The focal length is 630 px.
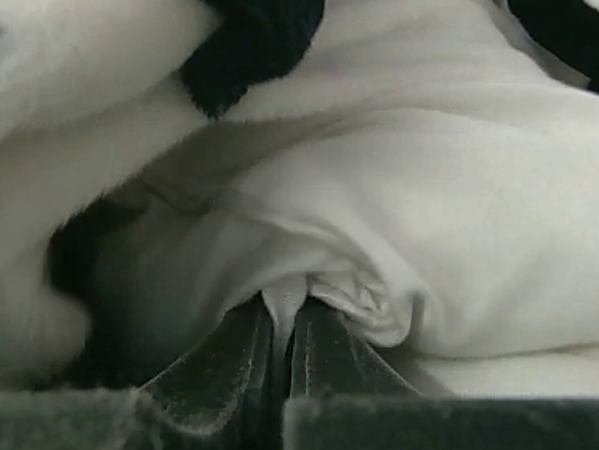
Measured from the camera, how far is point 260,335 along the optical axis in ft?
0.34

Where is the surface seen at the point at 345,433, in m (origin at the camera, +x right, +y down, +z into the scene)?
(0.002, 0.011, 0.033)

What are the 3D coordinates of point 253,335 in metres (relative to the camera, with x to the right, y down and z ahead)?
(-0.007, 0.018, 0.102)

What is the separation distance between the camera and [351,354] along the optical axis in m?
0.09

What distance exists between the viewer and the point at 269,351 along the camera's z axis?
3.80 inches

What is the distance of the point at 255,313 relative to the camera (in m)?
0.11

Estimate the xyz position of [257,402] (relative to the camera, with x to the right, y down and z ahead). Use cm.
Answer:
(-0.5, 2.2, 7.7)

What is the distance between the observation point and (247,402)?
77 millimetres

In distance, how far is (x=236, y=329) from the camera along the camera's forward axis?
0.10m

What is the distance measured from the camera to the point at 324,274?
0.13 m

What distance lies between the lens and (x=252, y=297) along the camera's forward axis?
12.3 centimetres

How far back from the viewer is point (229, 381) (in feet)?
0.28
